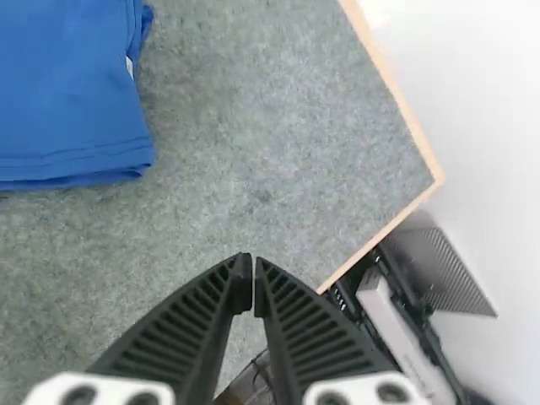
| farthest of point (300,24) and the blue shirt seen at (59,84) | point (300,24) |
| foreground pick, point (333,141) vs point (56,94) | point (56,94) |
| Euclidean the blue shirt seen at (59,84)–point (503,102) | 0.574 metres |
